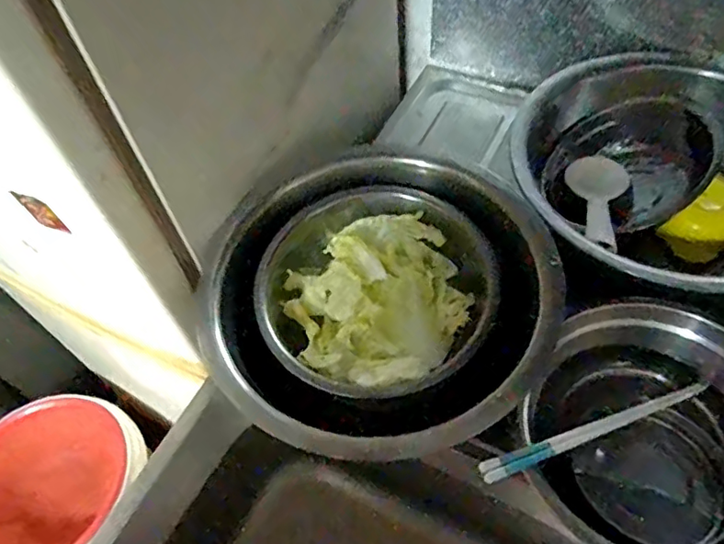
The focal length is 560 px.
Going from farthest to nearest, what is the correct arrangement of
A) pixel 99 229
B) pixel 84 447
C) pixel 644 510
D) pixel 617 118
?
1. pixel 84 447
2. pixel 99 229
3. pixel 617 118
4. pixel 644 510

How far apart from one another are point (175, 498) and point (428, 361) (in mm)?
273

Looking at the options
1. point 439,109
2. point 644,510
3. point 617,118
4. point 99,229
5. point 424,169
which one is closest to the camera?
point 644,510

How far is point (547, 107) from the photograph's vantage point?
0.678 m

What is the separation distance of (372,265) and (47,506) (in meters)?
0.880

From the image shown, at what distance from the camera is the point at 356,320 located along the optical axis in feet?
1.821

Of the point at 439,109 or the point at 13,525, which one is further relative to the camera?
the point at 13,525

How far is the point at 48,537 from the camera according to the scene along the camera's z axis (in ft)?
3.383

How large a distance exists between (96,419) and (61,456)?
8.6 centimetres

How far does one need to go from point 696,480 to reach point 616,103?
1.345 ft

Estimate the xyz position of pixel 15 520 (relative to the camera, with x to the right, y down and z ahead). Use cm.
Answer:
(-63.1, 45.2, 101.7)

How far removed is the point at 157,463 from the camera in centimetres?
53.6

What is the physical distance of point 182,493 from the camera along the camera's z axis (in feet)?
1.747

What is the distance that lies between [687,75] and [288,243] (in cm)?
46.8

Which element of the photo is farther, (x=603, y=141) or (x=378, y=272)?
(x=603, y=141)

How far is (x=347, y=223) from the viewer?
24.22 inches

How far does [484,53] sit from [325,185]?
1.185ft

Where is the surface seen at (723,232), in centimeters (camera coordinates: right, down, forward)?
(39.5, -4.3, 61.1)

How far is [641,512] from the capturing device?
46.2cm

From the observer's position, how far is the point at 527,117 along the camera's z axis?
2.107ft

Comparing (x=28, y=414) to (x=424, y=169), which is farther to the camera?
(x=28, y=414)

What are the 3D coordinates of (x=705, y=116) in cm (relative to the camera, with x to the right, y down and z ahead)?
(37.2, -16.9, 60.5)

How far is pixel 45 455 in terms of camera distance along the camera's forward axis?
3.421 feet
